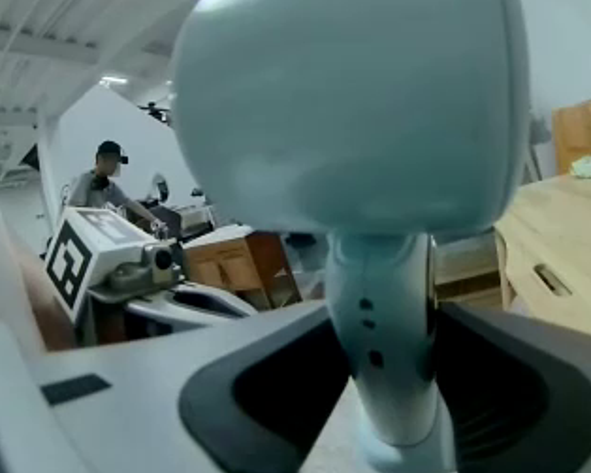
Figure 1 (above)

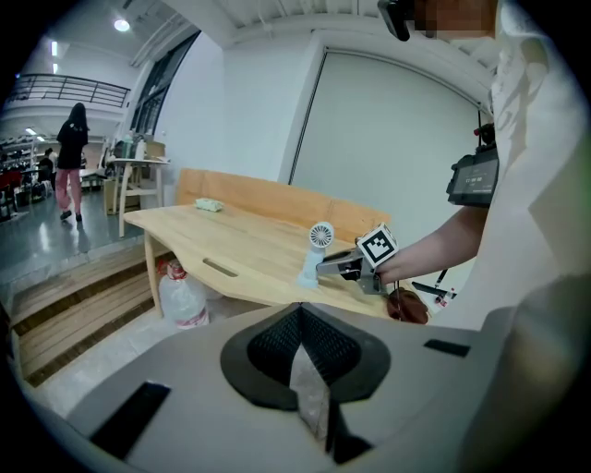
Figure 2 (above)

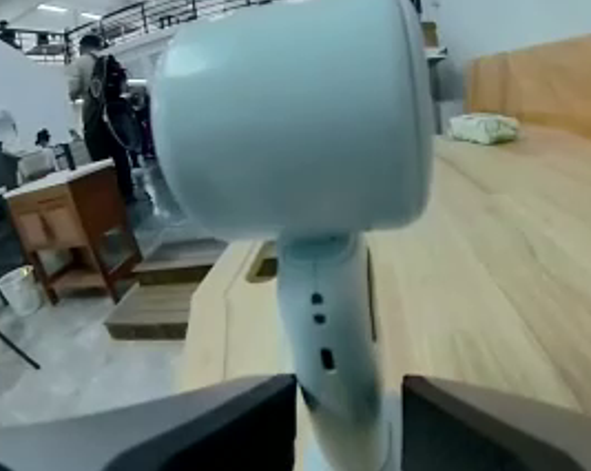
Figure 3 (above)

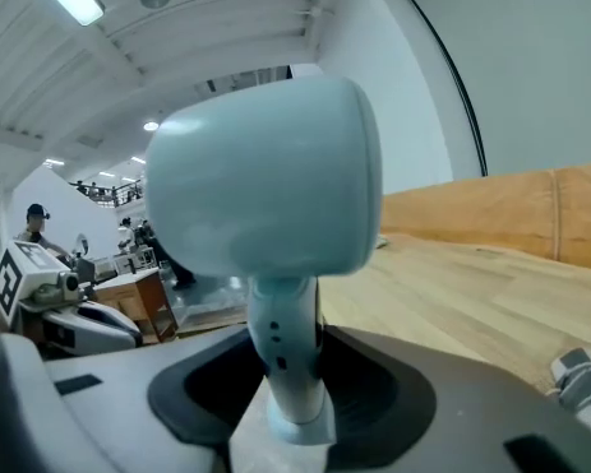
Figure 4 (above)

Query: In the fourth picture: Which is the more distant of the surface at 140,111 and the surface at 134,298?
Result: The surface at 140,111.
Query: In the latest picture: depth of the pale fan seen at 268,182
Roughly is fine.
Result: Around 5 centimeters.
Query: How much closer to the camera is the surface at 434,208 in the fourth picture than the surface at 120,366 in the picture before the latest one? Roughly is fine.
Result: 58 centimeters.
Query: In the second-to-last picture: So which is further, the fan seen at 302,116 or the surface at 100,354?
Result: The surface at 100,354.
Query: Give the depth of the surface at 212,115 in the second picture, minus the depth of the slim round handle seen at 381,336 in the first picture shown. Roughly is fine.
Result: 97 centimeters.
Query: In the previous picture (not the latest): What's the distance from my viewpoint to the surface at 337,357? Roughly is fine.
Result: Around 9 centimeters.
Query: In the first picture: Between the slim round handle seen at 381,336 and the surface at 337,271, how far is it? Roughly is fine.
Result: Around 2 centimeters.
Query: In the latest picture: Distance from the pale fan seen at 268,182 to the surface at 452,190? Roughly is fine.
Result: Around 97 centimeters.
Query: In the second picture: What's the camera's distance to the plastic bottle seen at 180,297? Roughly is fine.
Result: Around 53 centimeters.
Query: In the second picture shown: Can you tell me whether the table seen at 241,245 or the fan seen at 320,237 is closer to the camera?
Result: The fan.
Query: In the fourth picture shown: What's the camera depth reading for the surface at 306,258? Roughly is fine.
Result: Around 6 centimeters.
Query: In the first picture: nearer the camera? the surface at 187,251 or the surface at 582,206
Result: The surface at 582,206.
